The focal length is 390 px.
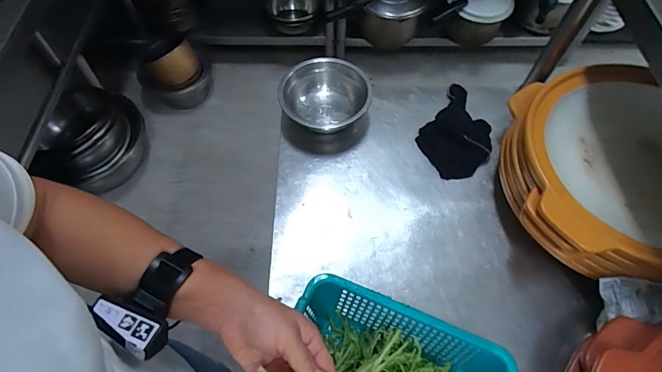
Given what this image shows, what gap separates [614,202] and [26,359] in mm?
710

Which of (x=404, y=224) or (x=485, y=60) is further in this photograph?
(x=485, y=60)

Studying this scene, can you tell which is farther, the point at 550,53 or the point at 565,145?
the point at 550,53

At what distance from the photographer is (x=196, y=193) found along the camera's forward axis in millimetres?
1599

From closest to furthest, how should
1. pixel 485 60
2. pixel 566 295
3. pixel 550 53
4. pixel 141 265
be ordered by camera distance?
1. pixel 141 265
2. pixel 566 295
3. pixel 550 53
4. pixel 485 60

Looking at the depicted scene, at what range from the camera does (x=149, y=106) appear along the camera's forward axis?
5.928ft

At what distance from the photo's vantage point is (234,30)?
179.5 centimetres

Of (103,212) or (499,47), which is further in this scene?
(499,47)

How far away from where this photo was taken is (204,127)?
5.910ft

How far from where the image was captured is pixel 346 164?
73.5 centimetres

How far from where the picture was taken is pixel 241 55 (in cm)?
199.7

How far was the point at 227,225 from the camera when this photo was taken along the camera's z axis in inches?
60.92

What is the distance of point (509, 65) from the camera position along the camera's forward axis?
1.962 metres

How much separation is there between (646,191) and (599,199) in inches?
3.03

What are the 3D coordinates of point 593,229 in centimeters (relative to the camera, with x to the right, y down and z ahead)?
(34.3, 5.8, 50.9)

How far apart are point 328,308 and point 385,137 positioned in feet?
1.170

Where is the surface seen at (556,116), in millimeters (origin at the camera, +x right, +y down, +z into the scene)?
(366, -113, 632)

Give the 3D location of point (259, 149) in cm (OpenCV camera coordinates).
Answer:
(-30.9, -15.8, 168.7)

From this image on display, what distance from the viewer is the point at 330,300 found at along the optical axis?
21.86 inches

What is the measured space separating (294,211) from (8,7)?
941 mm

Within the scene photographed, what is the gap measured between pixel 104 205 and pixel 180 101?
154.3 cm

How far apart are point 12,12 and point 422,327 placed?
1185 mm

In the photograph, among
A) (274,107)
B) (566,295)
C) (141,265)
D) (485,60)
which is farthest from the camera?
(485,60)
